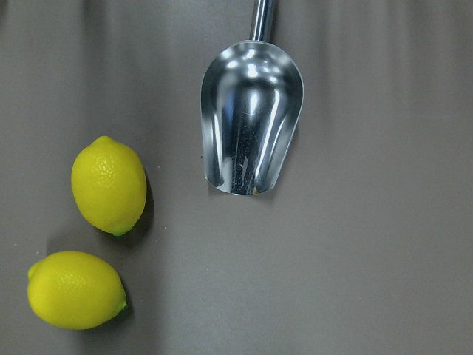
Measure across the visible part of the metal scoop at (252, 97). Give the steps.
Real size ~ 16.1 cm
Edge pixels: (252, 29), (252, 194)
Size in pixels = 194 - 29 = 165 px
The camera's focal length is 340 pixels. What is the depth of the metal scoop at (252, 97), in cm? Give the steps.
Distance = focal length * real size / size in pixels = 340 * 16.1 / 165 = 33.2 cm
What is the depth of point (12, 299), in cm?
36.0
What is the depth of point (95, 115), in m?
0.36
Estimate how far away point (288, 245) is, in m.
0.37
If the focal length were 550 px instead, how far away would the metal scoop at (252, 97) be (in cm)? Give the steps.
Distance = focal length * real size / size in pixels = 550 * 16.1 / 165 = 53.7 cm
